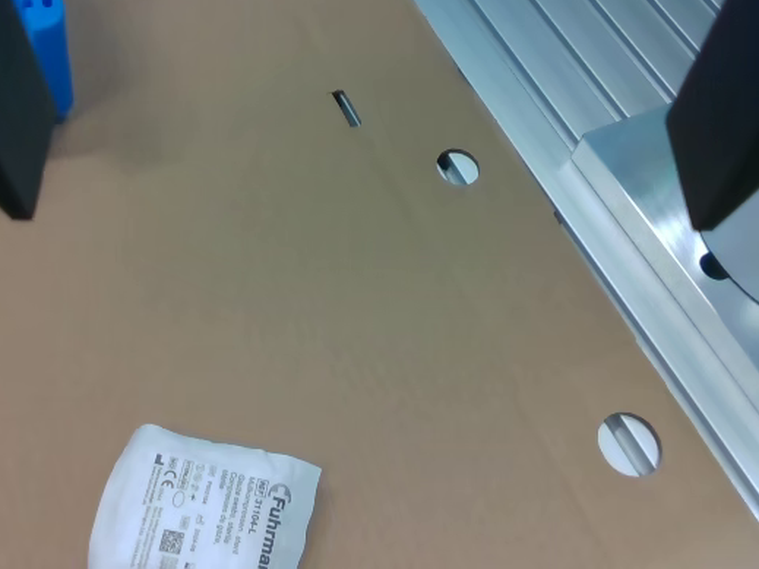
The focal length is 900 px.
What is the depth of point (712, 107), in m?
0.110
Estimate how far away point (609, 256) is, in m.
0.497
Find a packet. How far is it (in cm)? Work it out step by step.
Pixel: (206, 502)
Edge pixels: (103, 492), (304, 538)
Size in the image = √((304 − 103)² + (538 − 492)²) = 206 px
True size ≈ 8.5 cm
Depth = focal length × true size / size in the image = 900 × 8.5 / 206 = 37.1 cm
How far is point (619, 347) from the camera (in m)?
0.467
